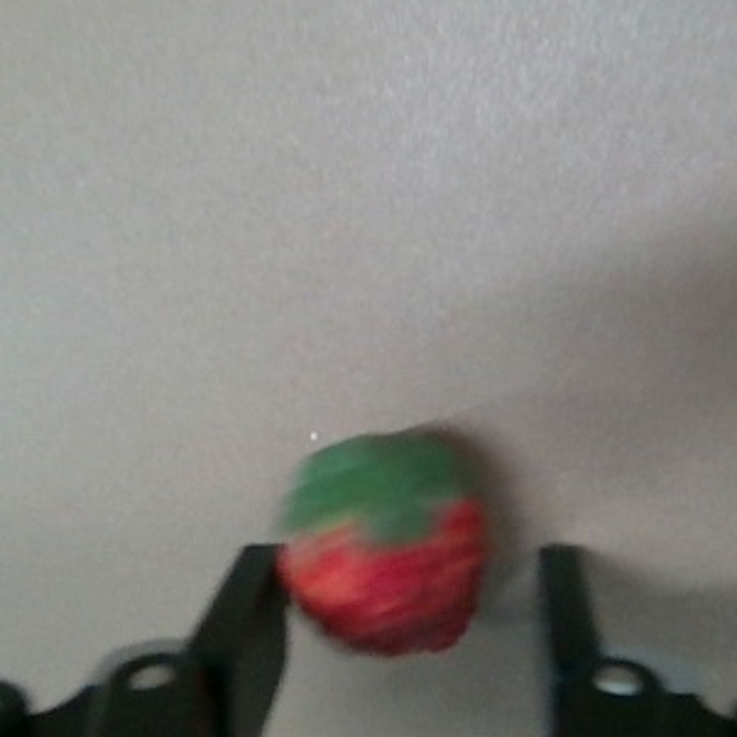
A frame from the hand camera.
Operator: Would the strawberry go between two walls 1.5 centimetres apart?
Robot: no
Operator: Estimate depth: the strawberry. Round it. Spell it out.
Robot: fourteen centimetres
